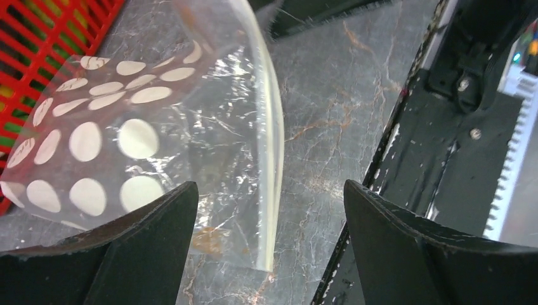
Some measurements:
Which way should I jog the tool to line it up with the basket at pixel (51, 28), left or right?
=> left
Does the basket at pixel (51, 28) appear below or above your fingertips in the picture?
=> above
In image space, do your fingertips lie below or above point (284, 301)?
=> above
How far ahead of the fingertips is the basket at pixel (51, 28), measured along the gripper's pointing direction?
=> 7.3 in
